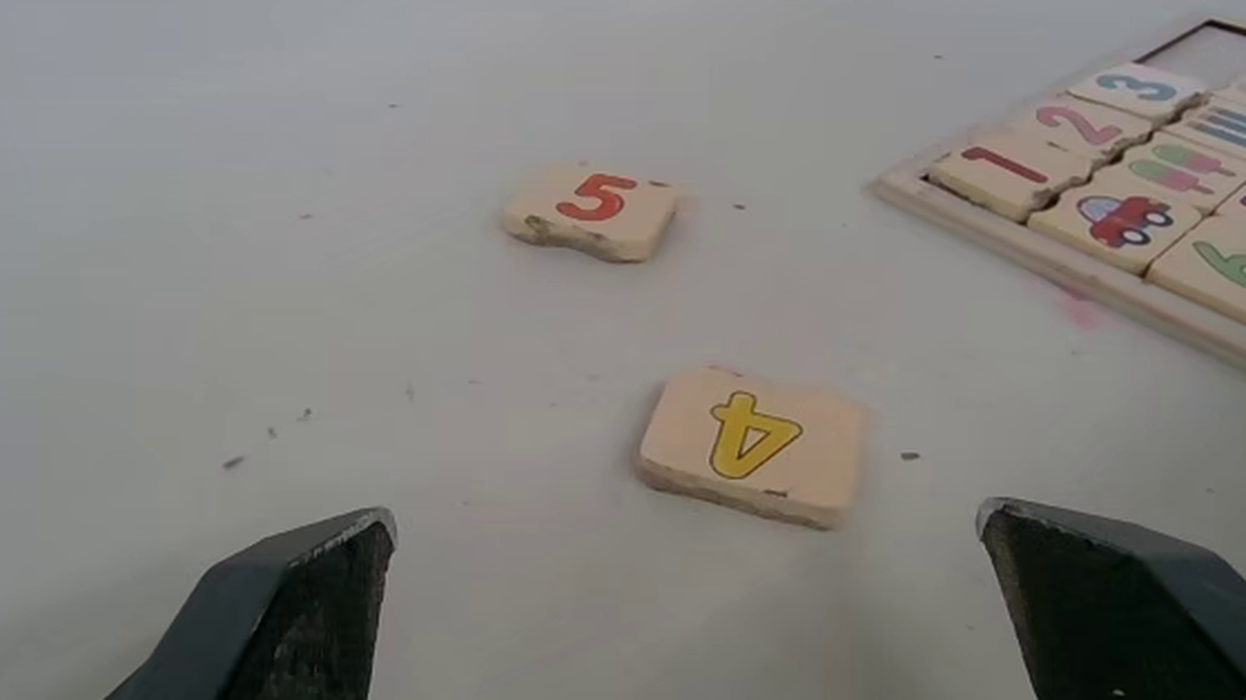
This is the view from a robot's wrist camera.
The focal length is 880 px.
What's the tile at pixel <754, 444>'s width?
Around 3.4 centimetres, I'd say.

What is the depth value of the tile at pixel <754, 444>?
The tile at pixel <754, 444> sits about 14.4 centimetres away.

